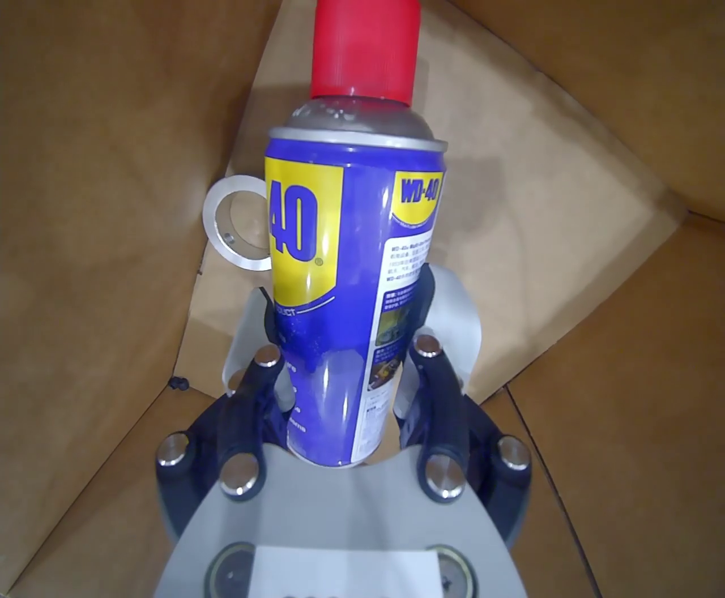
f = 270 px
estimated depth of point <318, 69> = 8.0 centimetres.
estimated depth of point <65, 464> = 12.1 centimetres.
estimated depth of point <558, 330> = 15.9 centimetres.
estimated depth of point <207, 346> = 20.6 centimetres.
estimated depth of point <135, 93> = 6.7 centimetres.
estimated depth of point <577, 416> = 13.5 centimetres.
